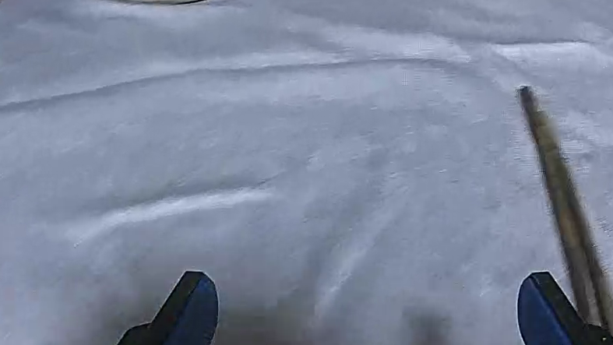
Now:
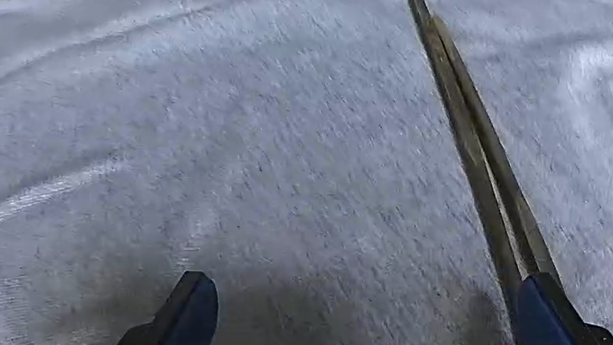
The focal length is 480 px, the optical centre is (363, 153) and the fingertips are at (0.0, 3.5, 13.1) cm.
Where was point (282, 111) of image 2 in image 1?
[416, 174]
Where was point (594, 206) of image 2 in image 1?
out of view
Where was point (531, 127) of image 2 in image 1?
out of view
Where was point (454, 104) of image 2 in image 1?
[557, 193]
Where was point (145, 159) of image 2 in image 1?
[292, 193]
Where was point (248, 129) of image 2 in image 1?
[387, 184]
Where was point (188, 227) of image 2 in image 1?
[335, 261]
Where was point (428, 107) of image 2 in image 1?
[535, 190]
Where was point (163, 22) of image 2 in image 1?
[302, 67]
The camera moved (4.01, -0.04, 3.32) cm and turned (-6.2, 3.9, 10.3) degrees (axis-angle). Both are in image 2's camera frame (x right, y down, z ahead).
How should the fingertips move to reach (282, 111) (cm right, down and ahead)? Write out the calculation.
Same point in image 1: (416, 174)
Lens distortion: small
Corrected for the turn = (416, 174) rotated by (6.2, -3.9, -10.3) degrees = (382, 115)
Disparity in x = 382 - 282 = 100 px
Pixels from centre = 382 - 363 = 19 px
Depth = (focal length * move right - pixels from centre * move ahead) / disparity = (480 * 4.01 - 19 * 3.32) / 100 = (1924.8 - 63.08) / 100 = 1861.72 / 100 = 18.6 cm
Right of the camera = (x - centre x) * depth / focal length = (282 - 363) * 18.6 / 480 = -3.1 cm
Down from the camera = (y - centre y) * depth / focal length = (111 - 153) * 18.6 / 480 = -1.6 cm
From the fingertips = (right, down, depth) - fingertips = (-3.1, -1.6, 18.6) - (0.0, 3.5, 13.1) = (-3.1, -5.1, 5.5) cm
Between the fingers? no
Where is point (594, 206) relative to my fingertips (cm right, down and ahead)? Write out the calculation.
Same point in image 1: out of view, so can't triangulate
Depth by eye ~ 15.4 cm
Right of the camera ~ 8.1 cm
Down from the camera ~ 1.9 cm
From the fingertips = (right, down, depth) - fingertips = (8.1, 1.9, 15.4) - (0.0, 3.5, 13.1) = (8.1, -1.6, 2.3) cm
Between the fingers? no
